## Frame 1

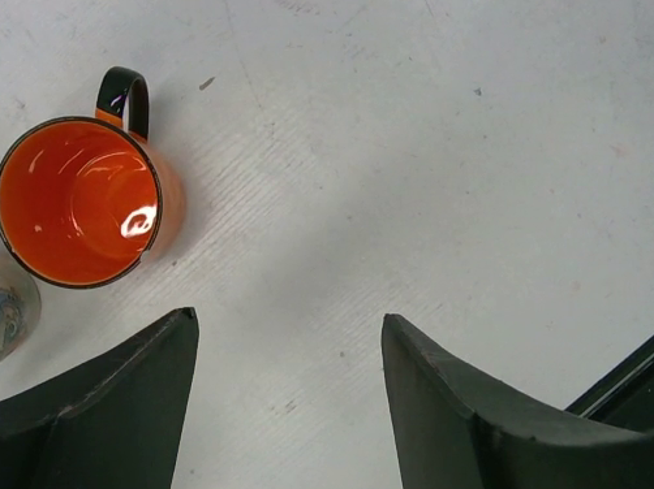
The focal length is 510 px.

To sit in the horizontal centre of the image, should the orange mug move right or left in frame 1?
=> right
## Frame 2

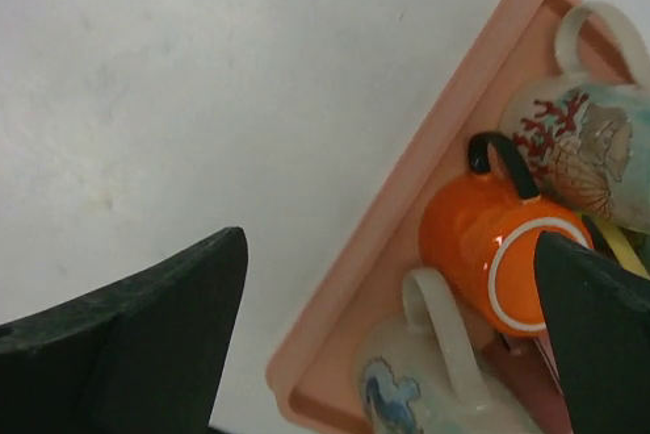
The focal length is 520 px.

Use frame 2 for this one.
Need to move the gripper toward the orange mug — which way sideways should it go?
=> right
